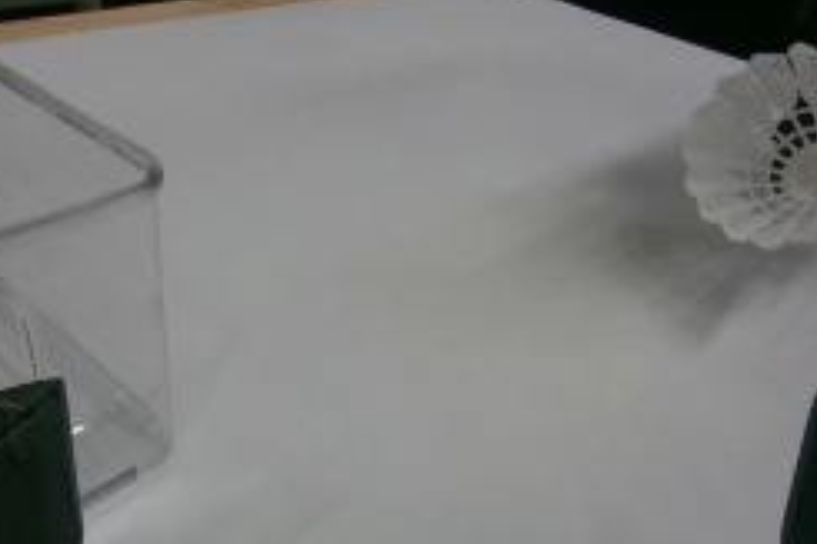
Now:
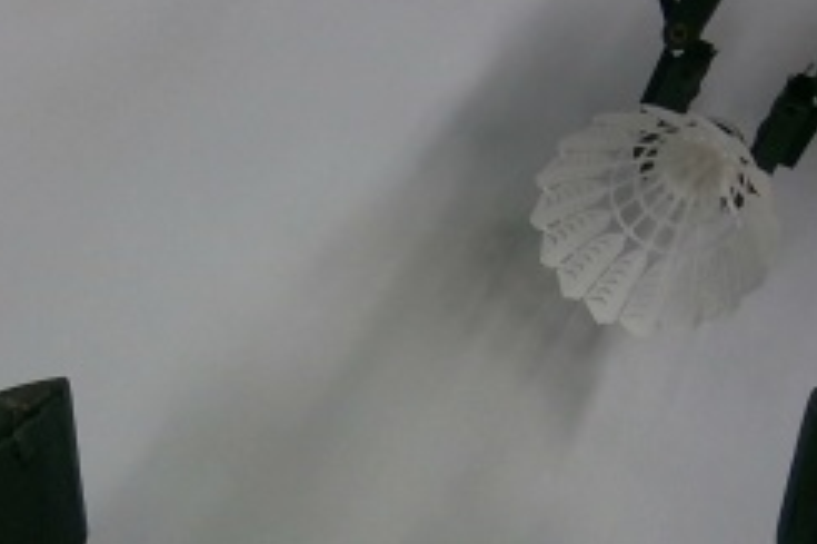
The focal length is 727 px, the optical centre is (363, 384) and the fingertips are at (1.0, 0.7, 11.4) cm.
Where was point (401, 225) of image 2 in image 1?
[554, 203]
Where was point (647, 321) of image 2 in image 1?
[775, 241]
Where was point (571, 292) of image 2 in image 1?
[709, 216]
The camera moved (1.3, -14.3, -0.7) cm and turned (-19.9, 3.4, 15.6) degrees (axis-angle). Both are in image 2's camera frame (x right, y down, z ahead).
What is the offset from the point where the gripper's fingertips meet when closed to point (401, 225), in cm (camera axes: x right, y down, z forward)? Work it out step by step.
In image 1: (554, 203)
Lens distortion: small
Without the rotation = (554, 203) rotated by (19.9, -3.4, -15.6) degrees = (436, -147)
Disparity in y = -147 - 225 = -372 px
Pixels from centre = -147 - 384 = -531 px
Depth = (focal length · move down - pixels from centre · move ahead) / disparity = (727 · (-14.3) - (-531) · (-0.7)) / (-372) = (-10396.1 - 371.7) / (-372) = -10767.8 / (-372) = 28.9 cm
Right of the camera = (x - centre x) · depth / focal length = (401 - 363) · 28.9 / 727 = 1.5 cm
Down from the camera = (y - centre y) · depth / focal length = (225 - 384) · 28.9 / 727 = -6.3 cm
Offset = (right, down, depth) - fingertips = (1.5, -6.3, 28.9) - (1.0, 0.7, 11.4) = (0.5, -7.0, 17.5) cm
Between the fingers? no
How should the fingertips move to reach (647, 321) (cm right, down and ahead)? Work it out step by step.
In image 1: (775, 241)
Lens distortion: small
Without the rotation = (775, 241) rotated by (19.9, -3.4, -15.6) degrees = (687, -164)
Disparity in y = -164 - 321 = -485 px
Pixels from centre = -164 - 384 = -548 px
Depth = (focal length · move down - pixels from centre · move ahead) / disparity = (727 · (-14.3) - (-548) · (-0.7)) / (-485) = (-10396.1 - 383.6) / (-485) = -10779.7 / (-485) = 22.2 cm
Right of the camera = (x - centre x) · depth / focal length = (647 - 363) · 22.2 / 727 = 8.7 cm
Down from the camera = (y - centre y) · depth / focal length = (321 - 384) · 22.2 / 727 = -1.9 cm
Offset = (right, down, depth) - fingertips = (8.7, -1.9, 22.2) - (1.0, 0.7, 11.4) = (7.7, -2.6, 10.8) cm
Between the fingers? no
